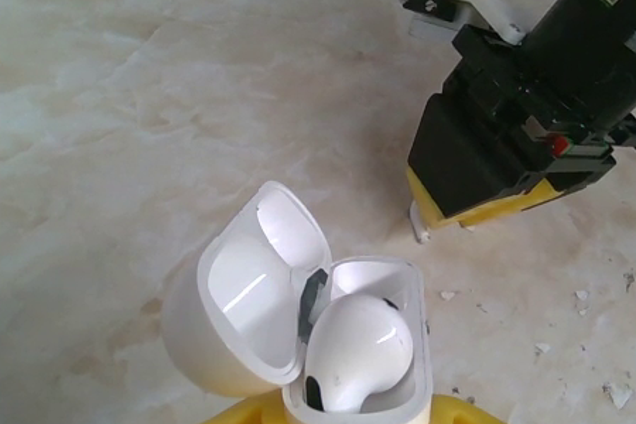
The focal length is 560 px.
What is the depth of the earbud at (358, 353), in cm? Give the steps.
Physical size ~ 1.5 cm
Opposite edges: (307, 353), (411, 353)
Size in pixels = 411 - 307 = 104 px
Depth = focal length * physical size / size in pixels = 560 * 1.5 / 104 = 8.1 cm
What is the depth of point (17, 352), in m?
0.22
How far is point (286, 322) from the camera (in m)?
0.09
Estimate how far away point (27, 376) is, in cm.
21.5
